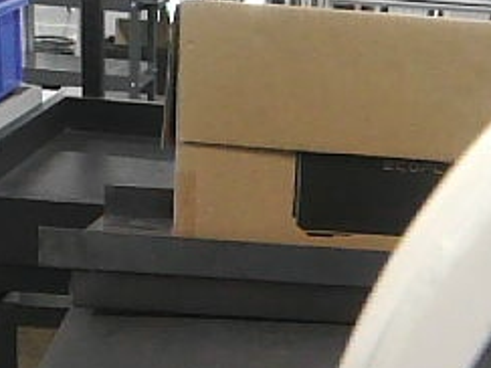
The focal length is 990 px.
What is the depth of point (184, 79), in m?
0.875
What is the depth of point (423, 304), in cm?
8.1
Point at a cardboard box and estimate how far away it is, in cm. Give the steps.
Position in the image: (326, 118)
Endpoints: (366, 248), (382, 14)
Size in pixels = sqrt((382 - 366)**2 + (248 - 14)**2) = 235 px
Real size ~ 21.2 cm
Distance = focal length * real size / size in pixels = 990 * 21.2 / 235 = 89.3 cm
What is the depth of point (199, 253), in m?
0.899
